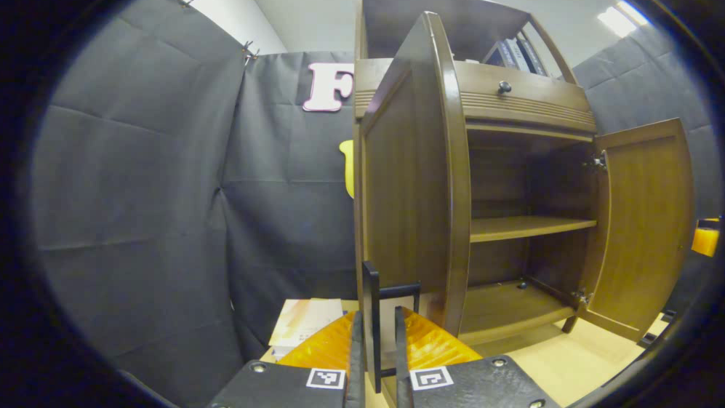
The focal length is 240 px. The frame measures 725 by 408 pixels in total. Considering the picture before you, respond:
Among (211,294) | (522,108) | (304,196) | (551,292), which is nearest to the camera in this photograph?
(522,108)

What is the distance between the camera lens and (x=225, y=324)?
2.428 ft

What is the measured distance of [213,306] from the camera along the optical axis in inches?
28.19

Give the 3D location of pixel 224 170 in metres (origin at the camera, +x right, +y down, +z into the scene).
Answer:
(-0.638, -0.166, 0.932)

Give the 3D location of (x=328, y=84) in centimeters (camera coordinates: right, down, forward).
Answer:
(-18.9, -71.5, 107.5)

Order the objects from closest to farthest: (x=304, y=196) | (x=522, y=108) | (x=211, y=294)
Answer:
(x=522, y=108) → (x=211, y=294) → (x=304, y=196)

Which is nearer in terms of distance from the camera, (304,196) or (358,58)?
(358,58)

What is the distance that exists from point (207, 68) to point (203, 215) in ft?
2.560

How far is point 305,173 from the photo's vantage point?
101.8 centimetres

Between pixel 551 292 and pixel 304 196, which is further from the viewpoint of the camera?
pixel 304 196

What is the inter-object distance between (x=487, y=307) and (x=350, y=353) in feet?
2.201

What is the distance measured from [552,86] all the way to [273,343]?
0.976 metres

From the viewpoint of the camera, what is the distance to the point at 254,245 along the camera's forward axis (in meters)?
0.958

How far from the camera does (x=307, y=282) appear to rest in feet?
3.327

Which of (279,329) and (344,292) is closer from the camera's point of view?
(279,329)

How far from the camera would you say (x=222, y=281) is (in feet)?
2.637

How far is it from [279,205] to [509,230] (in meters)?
0.885

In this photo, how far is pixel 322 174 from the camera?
3.369ft

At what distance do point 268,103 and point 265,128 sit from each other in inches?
6.58

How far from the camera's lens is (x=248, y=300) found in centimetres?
92.9

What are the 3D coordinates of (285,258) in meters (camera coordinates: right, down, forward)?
(-0.350, 0.282, 0.994)

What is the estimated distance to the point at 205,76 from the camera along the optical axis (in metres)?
0.744

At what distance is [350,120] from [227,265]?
948mm
